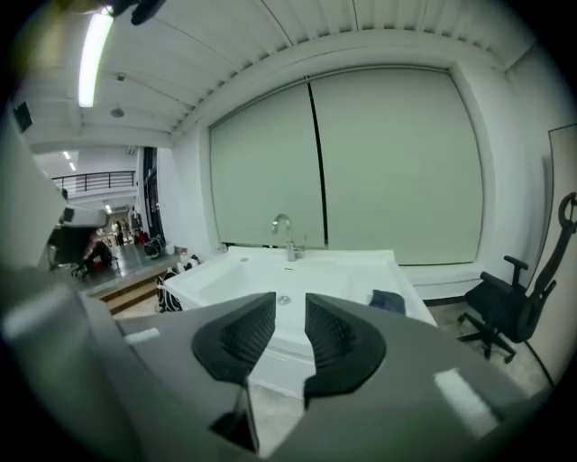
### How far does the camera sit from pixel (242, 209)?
5.8 feet

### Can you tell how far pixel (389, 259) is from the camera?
1.7 feet

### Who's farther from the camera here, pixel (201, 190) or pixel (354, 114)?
Pixel (201, 190)

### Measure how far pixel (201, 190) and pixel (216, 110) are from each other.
4.1 feet

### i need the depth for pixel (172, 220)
7.9 feet

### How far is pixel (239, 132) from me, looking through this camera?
5.1 feet

